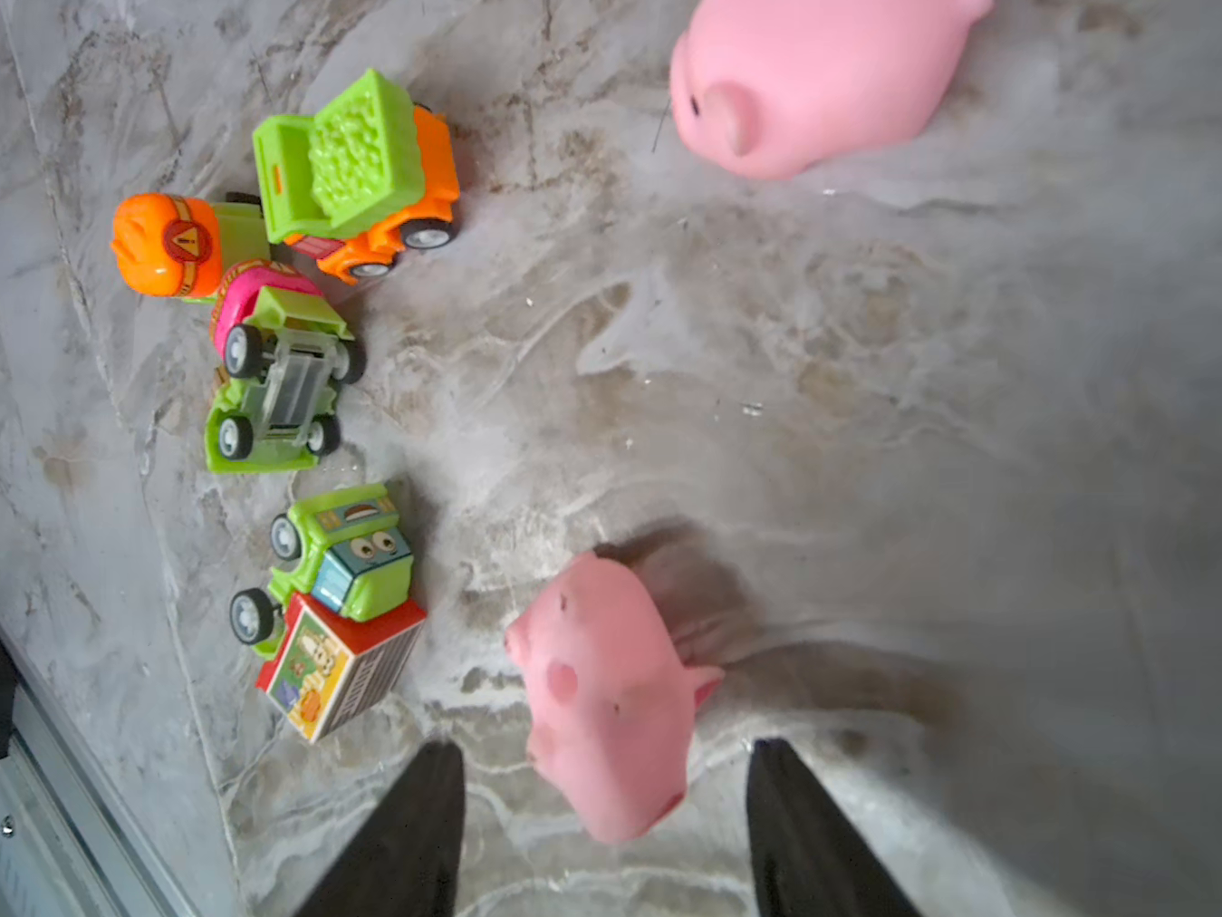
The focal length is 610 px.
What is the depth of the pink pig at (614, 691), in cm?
11.2
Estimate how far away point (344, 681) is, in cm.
14.4
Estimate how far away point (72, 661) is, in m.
0.276
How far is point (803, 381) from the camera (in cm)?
11.4
